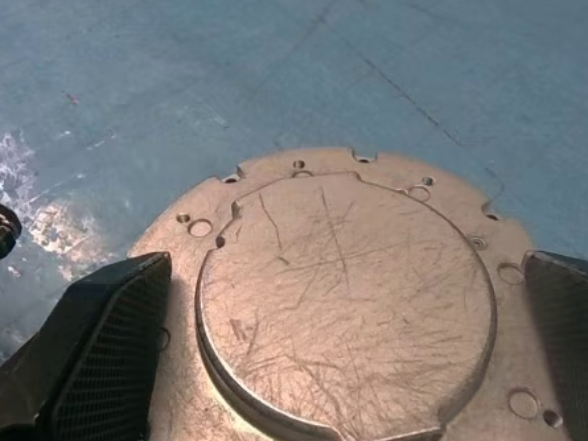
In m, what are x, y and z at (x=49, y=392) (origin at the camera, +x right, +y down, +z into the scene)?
(-0.029, 0.020, 0.061)

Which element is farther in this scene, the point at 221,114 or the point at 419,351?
the point at 221,114

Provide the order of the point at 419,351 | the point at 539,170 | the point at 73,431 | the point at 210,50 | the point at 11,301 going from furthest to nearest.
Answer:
the point at 210,50 → the point at 539,170 → the point at 11,301 → the point at 419,351 → the point at 73,431

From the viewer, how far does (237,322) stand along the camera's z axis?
0.089 m

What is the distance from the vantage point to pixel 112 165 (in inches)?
7.25

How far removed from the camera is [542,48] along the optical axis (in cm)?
23.5

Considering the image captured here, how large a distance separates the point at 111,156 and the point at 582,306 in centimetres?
15.7

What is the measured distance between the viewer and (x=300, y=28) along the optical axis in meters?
0.235

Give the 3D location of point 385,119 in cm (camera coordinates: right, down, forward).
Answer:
(3.6, -4.0, 20.3)

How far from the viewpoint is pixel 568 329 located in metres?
0.086

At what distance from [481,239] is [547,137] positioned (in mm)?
115

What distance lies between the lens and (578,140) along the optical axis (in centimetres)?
19.9

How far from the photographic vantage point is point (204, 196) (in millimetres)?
116

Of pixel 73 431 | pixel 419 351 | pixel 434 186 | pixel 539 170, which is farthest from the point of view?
pixel 539 170

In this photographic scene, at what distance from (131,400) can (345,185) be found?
58 mm

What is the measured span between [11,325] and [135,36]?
13.8cm

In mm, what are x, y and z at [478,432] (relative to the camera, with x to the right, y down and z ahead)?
(29, 33, 83)

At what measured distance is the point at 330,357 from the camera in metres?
0.085

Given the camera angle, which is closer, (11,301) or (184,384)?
(184,384)

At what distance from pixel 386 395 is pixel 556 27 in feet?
0.760

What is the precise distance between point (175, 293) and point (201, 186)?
0.028 metres

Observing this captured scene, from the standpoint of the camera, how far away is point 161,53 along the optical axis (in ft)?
0.726
